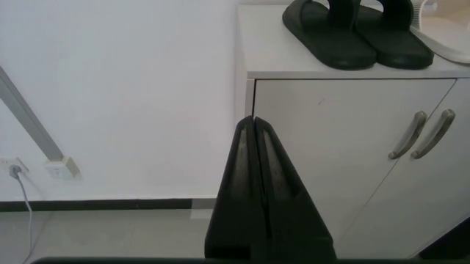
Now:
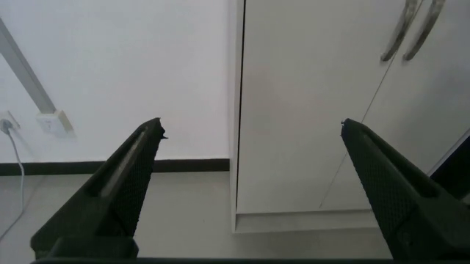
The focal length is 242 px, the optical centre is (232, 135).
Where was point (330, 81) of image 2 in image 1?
[337, 174]
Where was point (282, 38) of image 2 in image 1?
[291, 146]
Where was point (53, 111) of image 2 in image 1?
[61, 158]
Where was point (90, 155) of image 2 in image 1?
[97, 194]
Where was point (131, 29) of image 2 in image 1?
[138, 90]
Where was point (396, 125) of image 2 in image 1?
[402, 202]
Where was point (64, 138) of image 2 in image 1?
[72, 180]
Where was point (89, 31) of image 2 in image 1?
[96, 92]
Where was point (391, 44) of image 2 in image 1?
[400, 148]
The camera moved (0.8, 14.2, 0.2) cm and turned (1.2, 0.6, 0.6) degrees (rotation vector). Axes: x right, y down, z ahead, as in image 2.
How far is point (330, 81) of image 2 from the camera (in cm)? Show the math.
Same point in image 1: (337, 174)
Lens distortion: small
With the camera's turn undone = (337, 174) rotated by (-1.2, -0.6, -0.6) degrees = (335, 178)
Disparity in y = 178 - 81 = 97 px
Pixels from centre = 178 - 135 = 43 px
Depth = (focal length * move down - pixels from centre * move ahead) / disparity = (242 * 14.2 - 43 * 0.2) / 97 = (3436.4 - 8.6) / 97 = 3427.8 / 97 = 35.3 cm
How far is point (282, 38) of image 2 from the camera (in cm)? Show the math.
Same point in image 1: (291, 146)
Lens distortion: small
With the camera's turn undone = (291, 146) rotated by (-1.2, -0.6, -0.6) degrees = (289, 150)
Disparity in y = 150 - 38 = 112 px
Pixels from centre = 150 - 135 = 15 px
Depth = (focal length * move down - pixels from centre * move ahead) / disparity = (242 * 14.2 - 15 * 0.2) / 112 = (3436.4 - 3) / 112 = 3433.4 / 112 = 30.7 cm
